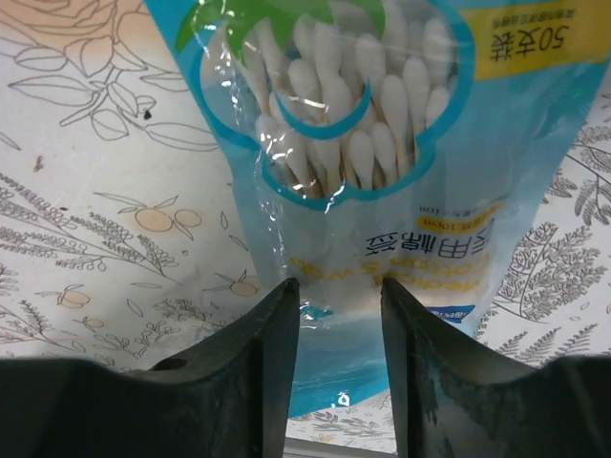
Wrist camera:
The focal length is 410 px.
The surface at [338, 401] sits 18 centimeters from the camera.
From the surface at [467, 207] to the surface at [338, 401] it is 11 centimeters.
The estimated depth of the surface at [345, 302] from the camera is 15 centimeters.
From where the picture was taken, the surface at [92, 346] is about 20 centimeters away.
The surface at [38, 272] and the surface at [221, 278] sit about 6 centimeters from each other.
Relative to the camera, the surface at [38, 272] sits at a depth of 16 centimeters.
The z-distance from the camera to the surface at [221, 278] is 16 centimeters.
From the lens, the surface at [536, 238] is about 15 centimeters away.
